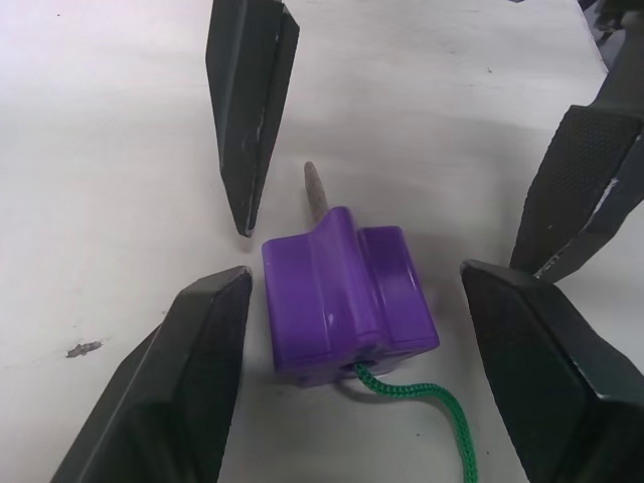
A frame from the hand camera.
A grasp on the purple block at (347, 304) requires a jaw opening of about 32 millimetres.
